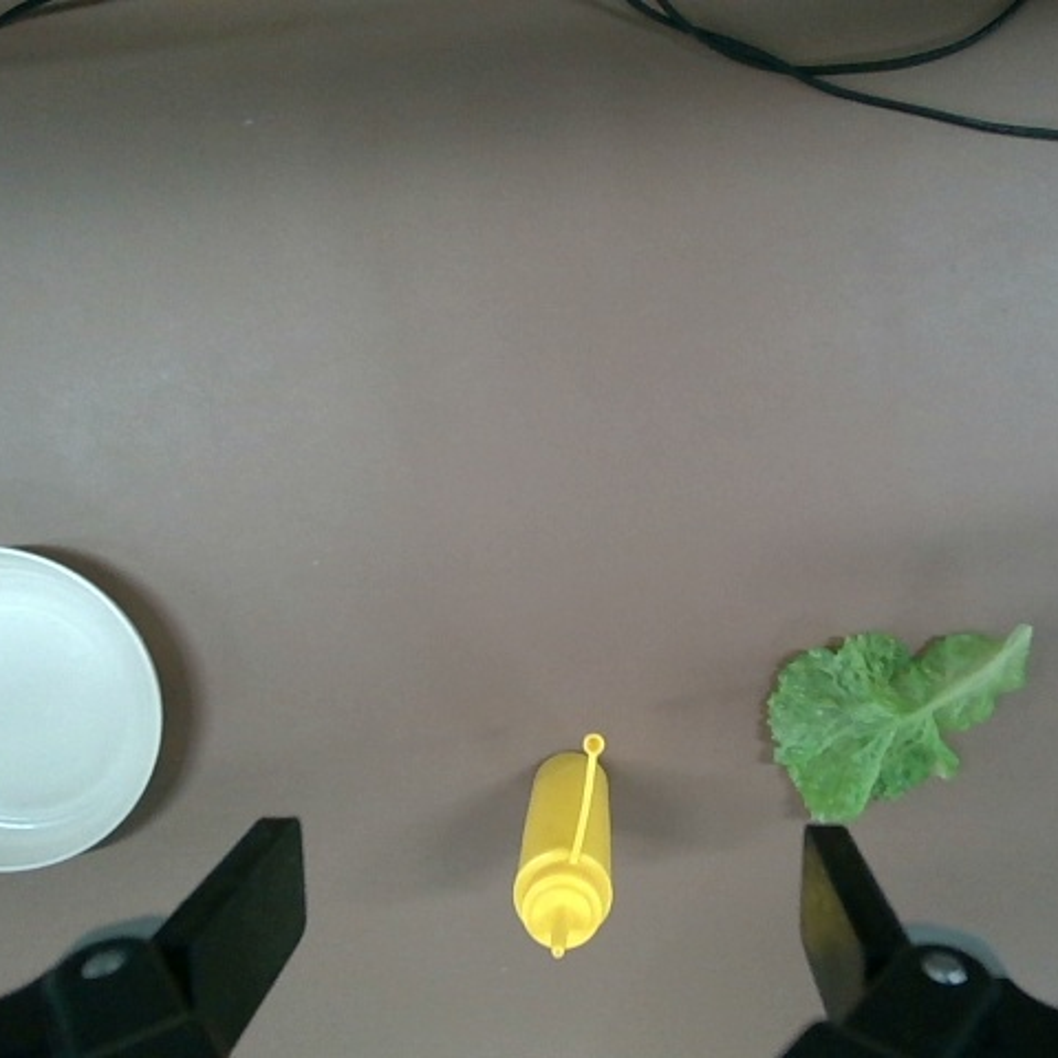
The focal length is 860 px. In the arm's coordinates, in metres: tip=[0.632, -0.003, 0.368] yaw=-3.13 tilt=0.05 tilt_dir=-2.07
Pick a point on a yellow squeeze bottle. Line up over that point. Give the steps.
Yellow squeeze bottle: at (563, 871)
Spot straight below the gripper: (579, 586)
Error right in the image: about -0.008 m
Error up in the image: about -0.119 m
Image right, in the arm's axes = (cos(yaw), sin(yaw)) = (cos(-3.13), sin(-3.13)) = (-1.000, -0.012)
Image up, in the arm's axes = (-sin(yaw), cos(yaw)) = (0.012, -1.000)
Move = error right * image right + error up * image up = -0.008 * (-1.000, -0.012) + (-0.119) * (0.012, -1.000) = (0.007, 0.119) m
Goal = tip + move = (0.632, -0.003) + (0.007, 0.119) = (0.639, 0.116) m
Length of the move = sqrt(0.007^2 + 0.119^2) = 0.119 m
Lined up before the move (within 0.02 m)? 0.119 >= 0.02, so no
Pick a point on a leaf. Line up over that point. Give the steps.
Leaf: at (862, 710)
Spot straight below the gripper: (579, 586)
Error right in the image: about 0.176 m
Error up in the image: about -0.079 m
Image right, in the arm's axes = (cos(yaw), sin(yaw)) = (cos(-3.13), sin(-3.13)) = (-1.000, -0.012)
Image up, in the arm's axes = (-sin(yaw), cos(yaw)) = (0.012, -1.000)
Move = error right * image right + error up * image up = 0.176 * (-1.000, -0.012) + (-0.079) * (0.012, -1.000) = (-0.177, 0.077) m
Goal = tip + move = (0.632, -0.003) + (-0.177, 0.077) = (0.455, 0.074) m
Length of the move = sqrt((-0.177)^2 + 0.077^2) = 0.193 m
Lined up before the move (within 0.02 m)? 0.193 >= 0.02, so no
